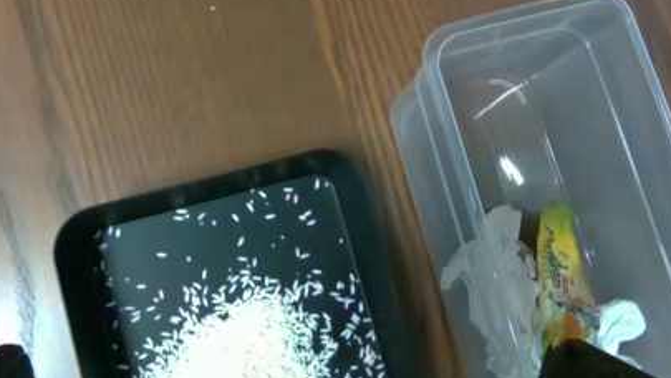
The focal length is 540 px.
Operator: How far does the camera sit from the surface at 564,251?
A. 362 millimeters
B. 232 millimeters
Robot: A.
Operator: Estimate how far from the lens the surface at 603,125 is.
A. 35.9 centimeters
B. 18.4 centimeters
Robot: A.
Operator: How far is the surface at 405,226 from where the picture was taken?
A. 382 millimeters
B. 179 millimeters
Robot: A.
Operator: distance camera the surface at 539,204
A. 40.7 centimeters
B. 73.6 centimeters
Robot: A.
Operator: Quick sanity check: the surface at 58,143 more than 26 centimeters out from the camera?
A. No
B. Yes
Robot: B.
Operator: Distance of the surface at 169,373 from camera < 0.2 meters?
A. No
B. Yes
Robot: A.
